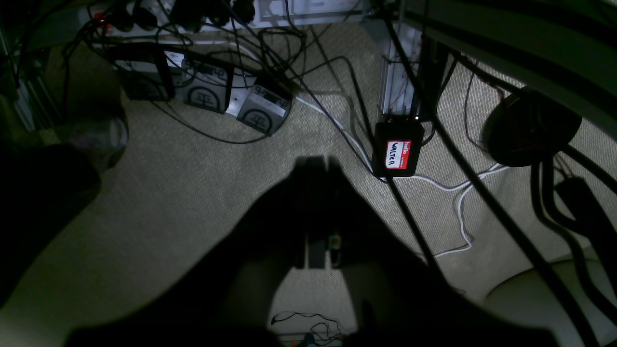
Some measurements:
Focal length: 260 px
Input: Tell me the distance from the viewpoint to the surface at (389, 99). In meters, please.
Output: 0.484 metres from the camera.
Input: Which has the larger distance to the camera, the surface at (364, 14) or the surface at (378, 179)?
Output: The surface at (378, 179), I'd say.
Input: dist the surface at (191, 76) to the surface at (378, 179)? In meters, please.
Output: Approximately 0.457 metres.
